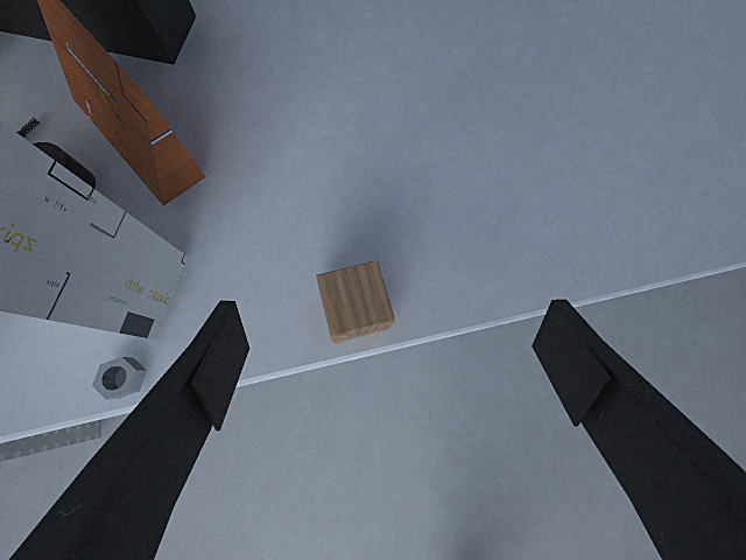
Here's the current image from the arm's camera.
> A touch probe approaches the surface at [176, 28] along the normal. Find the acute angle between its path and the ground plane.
0 deg.
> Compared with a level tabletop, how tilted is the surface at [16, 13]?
90 deg.
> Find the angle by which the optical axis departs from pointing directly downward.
16 deg.
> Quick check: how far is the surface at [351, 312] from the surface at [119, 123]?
17.8 centimetres.
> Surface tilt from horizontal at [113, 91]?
65 deg.
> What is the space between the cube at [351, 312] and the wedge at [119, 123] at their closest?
11.2 centimetres.
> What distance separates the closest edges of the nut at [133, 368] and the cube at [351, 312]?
10.5 centimetres.
